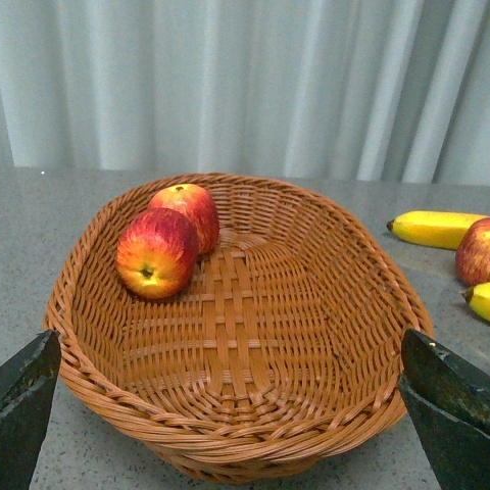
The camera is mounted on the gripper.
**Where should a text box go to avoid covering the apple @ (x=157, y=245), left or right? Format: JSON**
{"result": "right"}

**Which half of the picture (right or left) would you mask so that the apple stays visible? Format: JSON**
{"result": "right"}

